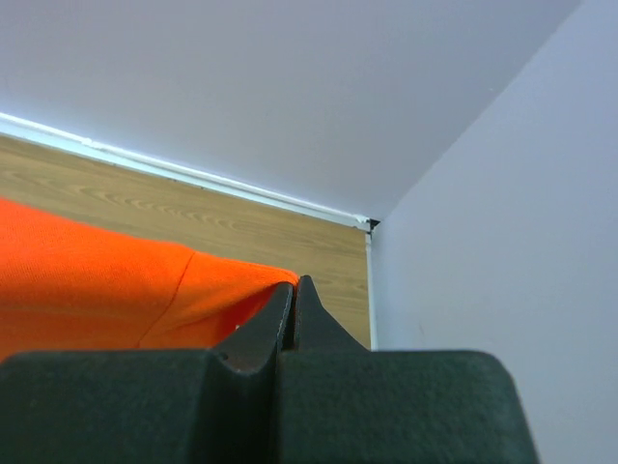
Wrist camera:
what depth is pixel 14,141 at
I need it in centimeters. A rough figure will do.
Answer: around 58 centimeters
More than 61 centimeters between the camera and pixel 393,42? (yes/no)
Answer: no
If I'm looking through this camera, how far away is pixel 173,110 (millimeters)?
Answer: around 589 millimeters
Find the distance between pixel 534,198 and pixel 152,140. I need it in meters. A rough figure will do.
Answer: around 0.58 meters
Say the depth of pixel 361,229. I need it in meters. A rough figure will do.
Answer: around 0.77 meters
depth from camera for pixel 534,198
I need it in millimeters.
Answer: around 434 millimeters
